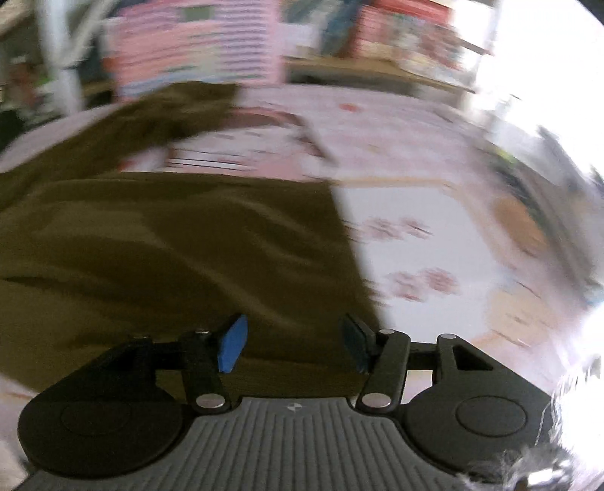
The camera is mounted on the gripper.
Input: What's the z-distance of pixel [127, 35] from the camera? Reply in plain English.
Output: Relative to the camera, pixel [127, 35] sits at a depth of 34.1 centimetres.
Input: Which is farther from the spot the photo was taken from, pixel [276, 116] or pixel [60, 196]? Reply in plain English.
Output: Of the pair pixel [276, 116] and pixel [60, 196], the one farther out is pixel [276, 116].
Input: Could you figure out which of pixel [211, 116] and pixel [365, 255] is farther away? Reply in plain English.
Output: Of the two, pixel [211, 116] and pixel [365, 255], the farther is pixel [211, 116].
Input: Depth reading at pixel [428, 252]? Reply in plain English.
Output: Pixel [428, 252] sits 23.1 centimetres from the camera.
Input: How far is pixel [418, 168] from me, looking through this camera? Reply in plain English.
Output: From the viewpoint of this photo, pixel [418, 168] is 31.0 centimetres away.
